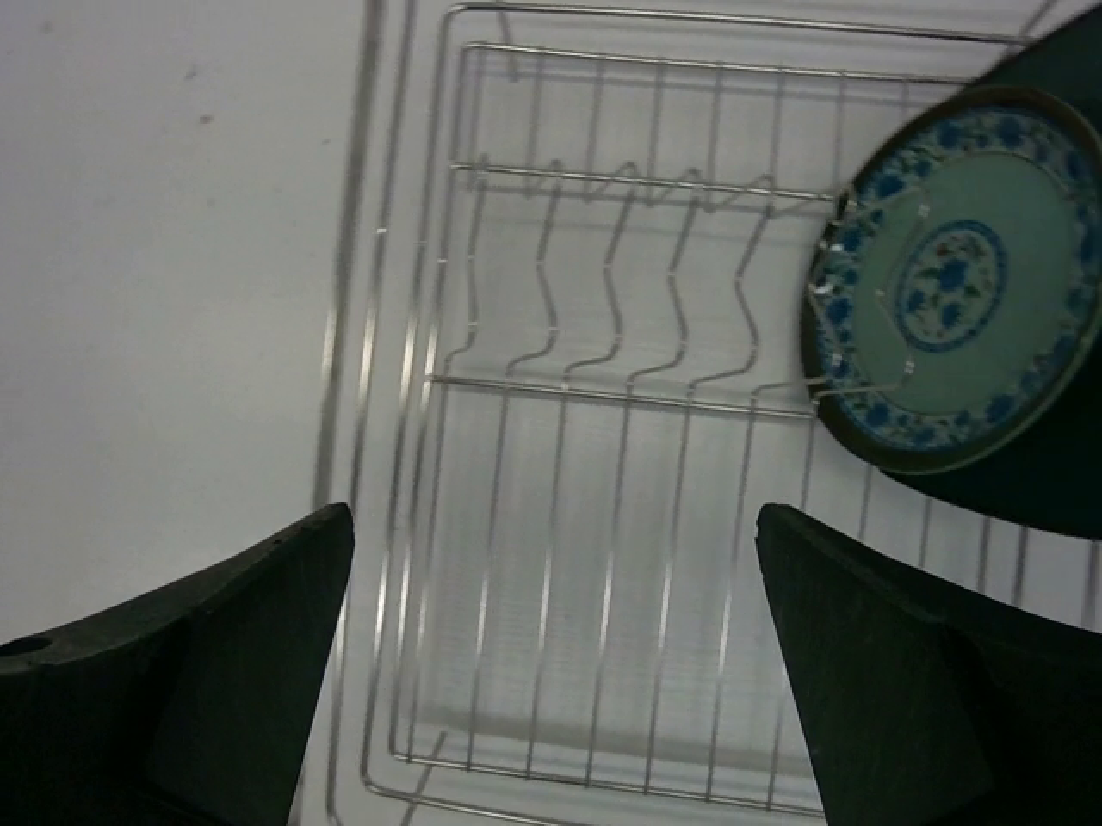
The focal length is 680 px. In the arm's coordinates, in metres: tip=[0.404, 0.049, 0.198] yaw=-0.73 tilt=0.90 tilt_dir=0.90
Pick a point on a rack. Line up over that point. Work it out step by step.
Rack: at (570, 517)
Where the gripper would land: (585, 483)
Gap right in the picture ≈ -0.007 m
Gap up in the picture ≈ -0.017 m
Picture right, in the arm's axes = (cos(yaw), sin(yaw)) = (cos(-0.73), sin(-0.73)) = (0.745, -0.667)
Picture up, in the arm's axes = (-sin(yaw), cos(yaw)) = (0.667, 0.745)
Move = gap right × picture right + gap up × picture up = -0.007 × (0.745, -0.667) + (-0.017) × (0.667, 0.745) = (-0.017, -0.008) m
New position = tip + move = (0.404, 0.049) + (-0.017, -0.008) = (0.387, 0.041) m
Length of the move = √((-0.017)² + (-0.008)²) = 0.019 m
Lined up before the move (within 0.02 m)? 0.019 < 0.02, so yes
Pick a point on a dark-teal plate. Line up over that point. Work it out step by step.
Dark-teal plate: at (956, 284)
Where the gripper would land: (585, 483)
Gap right in the picture ≈ 0.153 m
Gap up in the picture ≈ 0.081 m
Picture right, in the arm's axes = (cos(yaw), sin(yaw)) = (cos(-0.73), sin(-0.73)) = (0.745, -0.667)
Picture up, in the arm's axes = (-sin(yaw), cos(yaw)) = (0.667, 0.745)
Move = gap right × picture right + gap up × picture up = 0.153 × (0.745, -0.667) + 0.081 × (0.667, 0.745) = (0.168, -0.042) m
New position = tip + move = (0.404, 0.049) + (0.168, -0.042) = (0.572, 0.007) m
Length of the move = √(0.168² + (-0.042)²) = 0.173 m
Lined up before the move (within 0.02 m)? 0.173 ≥ 0.02, so no
